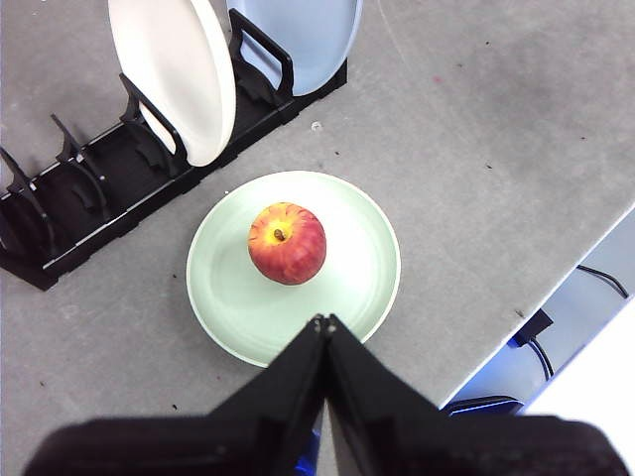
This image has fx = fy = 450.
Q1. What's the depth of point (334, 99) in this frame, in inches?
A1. I'd estimate 21.2 in.

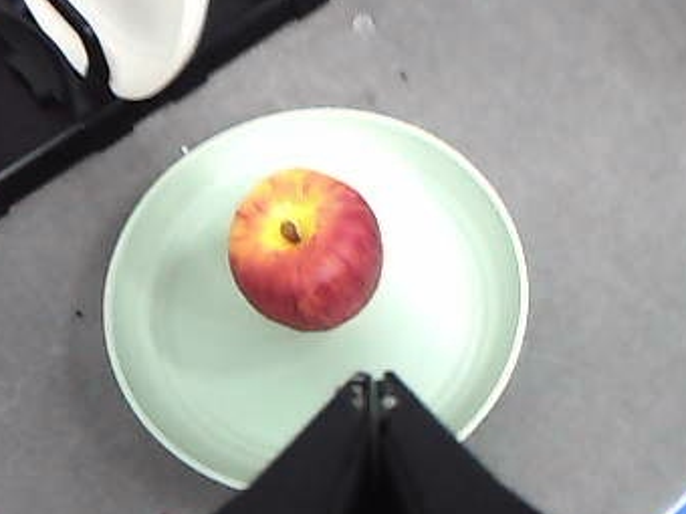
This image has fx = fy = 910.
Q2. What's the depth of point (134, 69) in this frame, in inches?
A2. I'd estimate 18.9 in.

